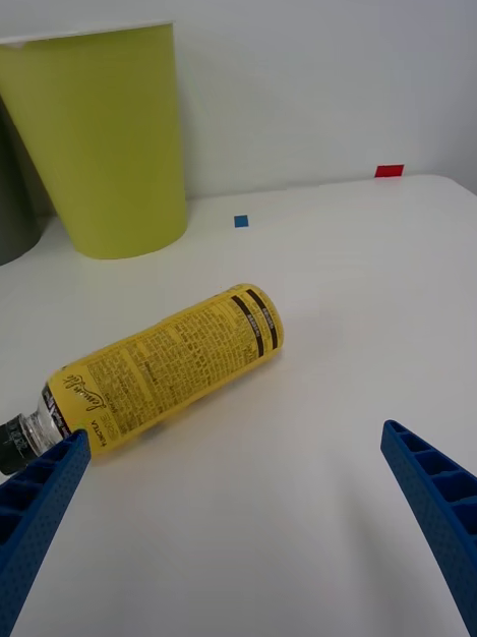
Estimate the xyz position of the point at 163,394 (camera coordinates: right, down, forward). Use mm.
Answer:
(-49, 49, 259)

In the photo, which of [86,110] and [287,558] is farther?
[86,110]

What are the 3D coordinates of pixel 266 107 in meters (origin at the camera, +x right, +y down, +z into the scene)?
(0.040, -0.297, 0.563)

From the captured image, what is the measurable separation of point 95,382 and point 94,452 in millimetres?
44

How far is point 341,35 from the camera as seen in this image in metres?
0.518

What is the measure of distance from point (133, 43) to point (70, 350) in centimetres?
28.3

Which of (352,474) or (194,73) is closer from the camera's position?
(352,474)

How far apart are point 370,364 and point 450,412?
6.6 centimetres

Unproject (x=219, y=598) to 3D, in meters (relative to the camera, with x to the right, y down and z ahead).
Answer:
(-0.010, 0.142, 0.199)

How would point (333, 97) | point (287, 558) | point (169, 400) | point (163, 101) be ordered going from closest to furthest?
point (287, 558)
point (169, 400)
point (163, 101)
point (333, 97)

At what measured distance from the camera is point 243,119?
0.571 metres

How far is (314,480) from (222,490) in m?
0.058

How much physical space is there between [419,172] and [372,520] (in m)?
0.585

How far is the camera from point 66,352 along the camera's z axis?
359mm

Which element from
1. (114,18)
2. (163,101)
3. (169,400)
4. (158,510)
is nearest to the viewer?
(158,510)

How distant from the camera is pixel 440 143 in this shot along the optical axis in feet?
2.026

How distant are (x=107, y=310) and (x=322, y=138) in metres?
0.414

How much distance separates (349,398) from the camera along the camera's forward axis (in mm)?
296

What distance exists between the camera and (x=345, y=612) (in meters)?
0.191

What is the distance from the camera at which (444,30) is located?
525mm

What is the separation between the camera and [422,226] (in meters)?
0.504

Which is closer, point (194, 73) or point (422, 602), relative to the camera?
point (422, 602)

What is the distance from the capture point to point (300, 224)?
531mm
